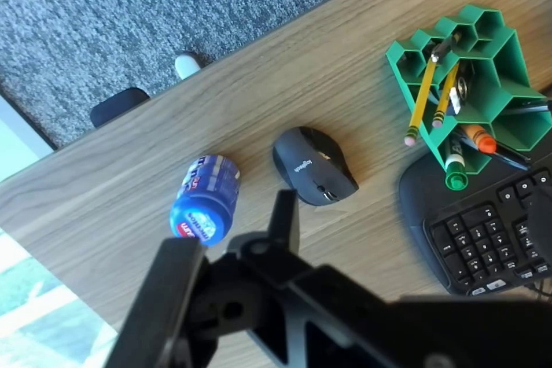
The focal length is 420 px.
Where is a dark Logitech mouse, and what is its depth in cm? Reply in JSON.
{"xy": [311, 165], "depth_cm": 43.9}
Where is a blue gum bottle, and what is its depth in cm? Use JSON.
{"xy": [206, 200], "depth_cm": 38.3}
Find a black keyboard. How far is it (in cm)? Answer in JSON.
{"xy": [479, 253], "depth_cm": 49.4}
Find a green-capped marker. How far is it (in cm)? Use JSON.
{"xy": [456, 173], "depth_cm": 36.4}
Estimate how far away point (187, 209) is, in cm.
37.7
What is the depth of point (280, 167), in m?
0.46
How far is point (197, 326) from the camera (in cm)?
8.7
